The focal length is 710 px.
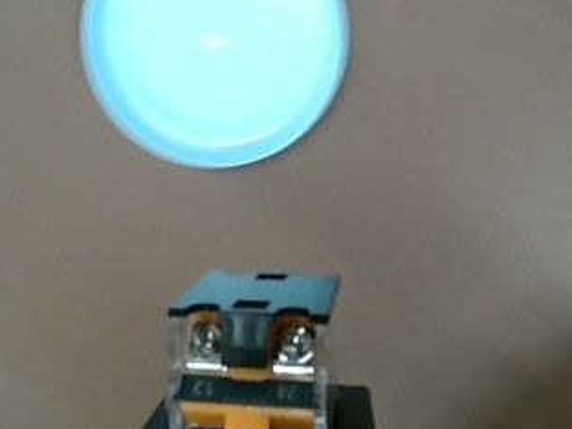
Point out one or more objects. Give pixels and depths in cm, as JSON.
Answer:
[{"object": "orange switch", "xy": [252, 367], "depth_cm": 13.4}]

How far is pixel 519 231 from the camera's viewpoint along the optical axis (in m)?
0.55

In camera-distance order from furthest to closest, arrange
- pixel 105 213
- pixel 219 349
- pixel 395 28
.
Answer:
pixel 105 213, pixel 395 28, pixel 219 349

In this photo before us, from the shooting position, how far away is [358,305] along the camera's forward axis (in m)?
0.57

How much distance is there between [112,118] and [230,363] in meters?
0.41

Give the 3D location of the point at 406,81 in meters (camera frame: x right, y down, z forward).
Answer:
(0.090, -0.100, 0.526)

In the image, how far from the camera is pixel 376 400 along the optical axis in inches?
23.10

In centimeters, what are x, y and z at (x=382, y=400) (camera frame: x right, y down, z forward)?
(7.9, 15.2, 58.7)

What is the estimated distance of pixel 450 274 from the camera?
22.09 inches

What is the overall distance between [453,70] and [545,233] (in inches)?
5.83

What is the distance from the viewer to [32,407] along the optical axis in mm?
594

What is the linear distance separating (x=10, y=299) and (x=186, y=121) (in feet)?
0.67

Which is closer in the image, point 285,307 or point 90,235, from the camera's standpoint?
point 285,307

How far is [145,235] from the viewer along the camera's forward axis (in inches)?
21.96

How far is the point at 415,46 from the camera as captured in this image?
520 mm

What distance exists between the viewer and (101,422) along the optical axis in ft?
1.96

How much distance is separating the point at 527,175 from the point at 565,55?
0.09 meters

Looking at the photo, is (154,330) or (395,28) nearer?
(395,28)
